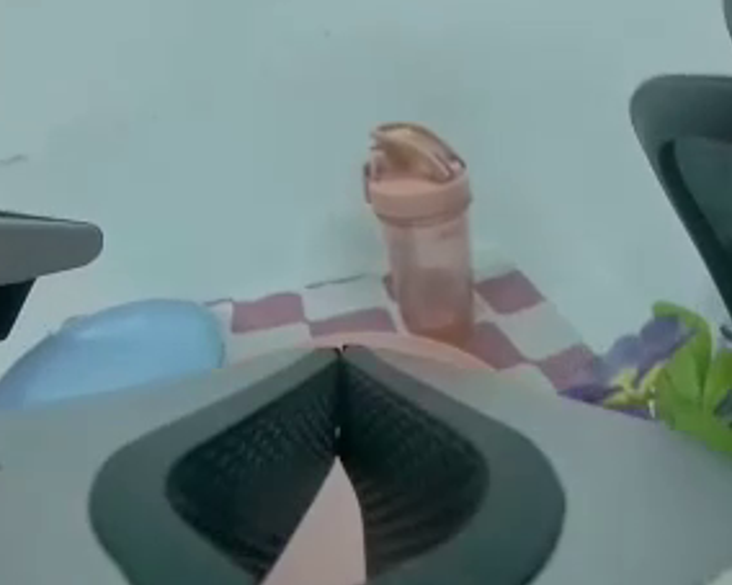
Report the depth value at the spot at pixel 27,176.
392 mm
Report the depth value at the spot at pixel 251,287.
483 mm
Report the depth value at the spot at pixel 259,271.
473 mm
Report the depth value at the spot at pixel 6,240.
159 mm
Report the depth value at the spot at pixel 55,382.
372 mm
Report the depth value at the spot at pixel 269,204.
432 mm
